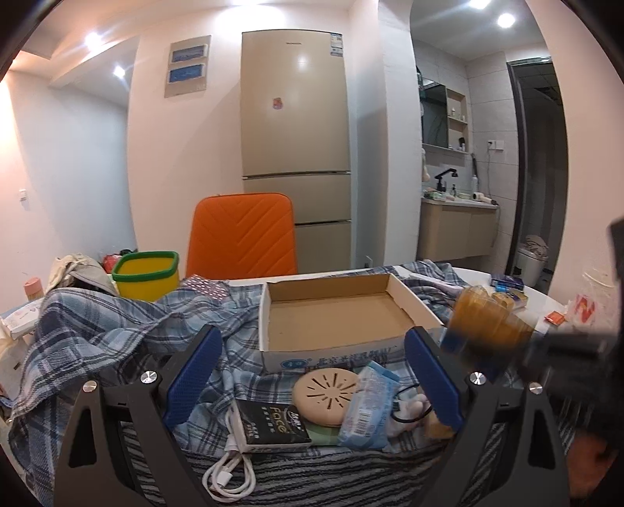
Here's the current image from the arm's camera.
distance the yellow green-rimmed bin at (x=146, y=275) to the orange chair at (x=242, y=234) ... 38.2 cm
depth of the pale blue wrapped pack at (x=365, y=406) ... 17.1 cm
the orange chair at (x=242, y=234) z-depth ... 70.7 cm
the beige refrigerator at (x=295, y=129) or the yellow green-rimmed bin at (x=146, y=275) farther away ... The beige refrigerator
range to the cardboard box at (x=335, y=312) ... 39.7 cm
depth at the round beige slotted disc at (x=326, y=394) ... 21.7 cm
